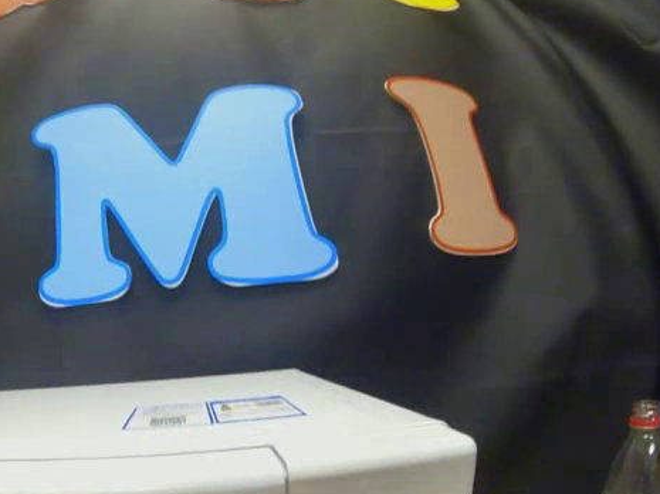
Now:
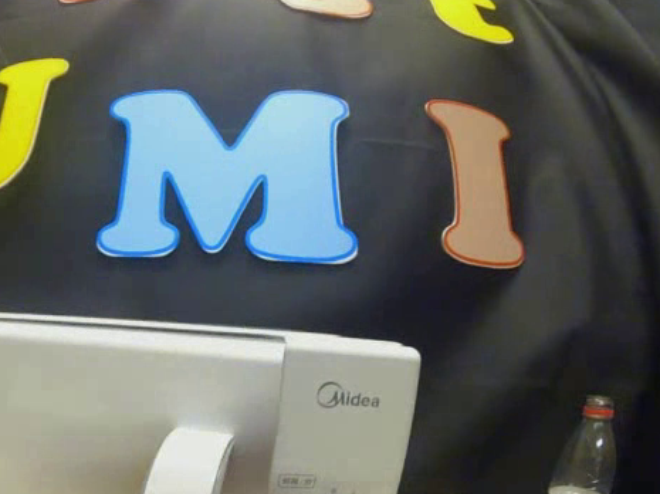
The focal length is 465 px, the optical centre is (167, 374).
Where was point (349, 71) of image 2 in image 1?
[294, 58]
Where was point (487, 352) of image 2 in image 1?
[496, 351]
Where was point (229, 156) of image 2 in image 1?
[173, 172]
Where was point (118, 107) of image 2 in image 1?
[41, 132]
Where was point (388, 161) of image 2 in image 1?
[354, 152]
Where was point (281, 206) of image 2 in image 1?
[242, 221]
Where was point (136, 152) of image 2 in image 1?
[68, 182]
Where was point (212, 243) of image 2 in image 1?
[170, 276]
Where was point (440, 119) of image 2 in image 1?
[403, 98]
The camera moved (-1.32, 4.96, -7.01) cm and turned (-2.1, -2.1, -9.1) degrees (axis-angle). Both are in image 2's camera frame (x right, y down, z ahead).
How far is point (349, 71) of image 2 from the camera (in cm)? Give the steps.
Match in image 1: (294, 58)
Lens distortion: too large to triangulate
Estimated depth ≈ 49.3 cm
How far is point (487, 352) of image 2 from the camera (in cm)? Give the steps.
Match in image 1: (496, 351)
Lens distortion: too large to triangulate
Estimated depth ≈ 51.1 cm
